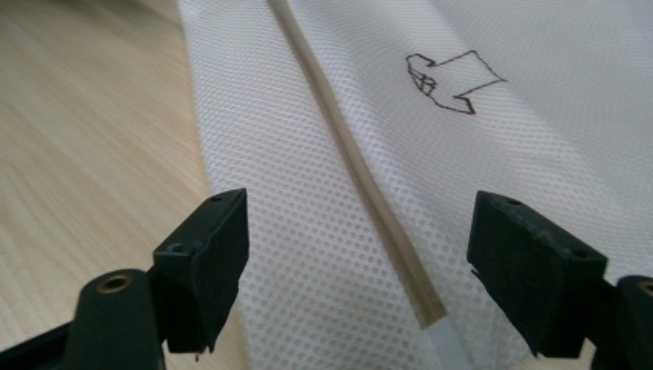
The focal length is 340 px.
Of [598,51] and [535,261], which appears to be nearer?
[535,261]

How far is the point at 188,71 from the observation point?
0.723ft

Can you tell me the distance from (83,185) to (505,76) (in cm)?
25.7

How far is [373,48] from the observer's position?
0.225 metres

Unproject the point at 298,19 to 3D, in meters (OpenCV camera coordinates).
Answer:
(-0.018, -0.105, 0.212)

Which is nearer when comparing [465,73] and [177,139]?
[177,139]

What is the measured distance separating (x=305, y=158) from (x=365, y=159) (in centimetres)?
3.1

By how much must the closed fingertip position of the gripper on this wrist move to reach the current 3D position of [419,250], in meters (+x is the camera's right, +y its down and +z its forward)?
(0.029, 0.020, 0.024)

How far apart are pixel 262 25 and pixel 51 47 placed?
150 millimetres

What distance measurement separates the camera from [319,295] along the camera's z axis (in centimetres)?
13.5

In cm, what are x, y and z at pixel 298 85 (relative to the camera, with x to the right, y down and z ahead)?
(-1.6, -5.8, 19.6)

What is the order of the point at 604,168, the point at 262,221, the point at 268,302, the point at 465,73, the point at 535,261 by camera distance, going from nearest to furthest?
1. the point at 535,261
2. the point at 268,302
3. the point at 262,221
4. the point at 604,168
5. the point at 465,73

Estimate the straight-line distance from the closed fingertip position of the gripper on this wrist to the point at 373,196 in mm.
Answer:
43

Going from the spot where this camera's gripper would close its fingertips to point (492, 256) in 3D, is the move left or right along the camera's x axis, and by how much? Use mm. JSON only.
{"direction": "right", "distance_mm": 34}

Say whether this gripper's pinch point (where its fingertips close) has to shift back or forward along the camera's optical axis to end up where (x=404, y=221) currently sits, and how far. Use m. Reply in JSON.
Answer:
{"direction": "forward", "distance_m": 0.030}

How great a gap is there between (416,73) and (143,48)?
19.0cm

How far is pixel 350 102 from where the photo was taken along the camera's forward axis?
0.173 m

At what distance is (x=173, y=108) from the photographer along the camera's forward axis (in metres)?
0.201

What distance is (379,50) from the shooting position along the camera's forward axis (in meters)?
0.226

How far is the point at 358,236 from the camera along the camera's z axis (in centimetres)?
14.5

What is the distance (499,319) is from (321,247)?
0.234ft

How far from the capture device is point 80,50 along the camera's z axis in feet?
0.761

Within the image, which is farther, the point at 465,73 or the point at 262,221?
the point at 465,73

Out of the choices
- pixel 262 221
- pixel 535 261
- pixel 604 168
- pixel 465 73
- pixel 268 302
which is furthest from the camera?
pixel 465 73

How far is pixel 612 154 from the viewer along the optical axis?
181mm

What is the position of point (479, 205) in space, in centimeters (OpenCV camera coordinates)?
(4.3, 0.6, 9.3)

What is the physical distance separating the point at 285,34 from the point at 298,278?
6.38 inches
